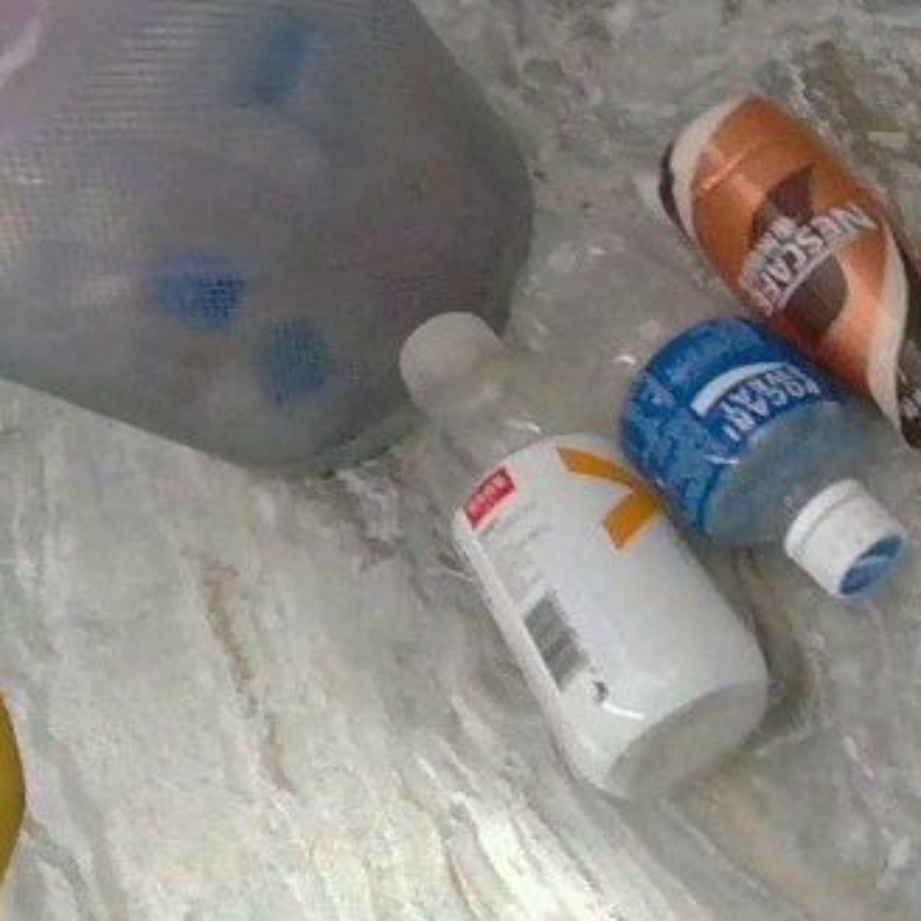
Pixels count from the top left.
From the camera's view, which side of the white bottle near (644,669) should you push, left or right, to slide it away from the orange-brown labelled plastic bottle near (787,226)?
right

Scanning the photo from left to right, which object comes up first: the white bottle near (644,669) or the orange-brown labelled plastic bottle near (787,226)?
the white bottle

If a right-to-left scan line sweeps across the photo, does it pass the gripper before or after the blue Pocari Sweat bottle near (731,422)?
after

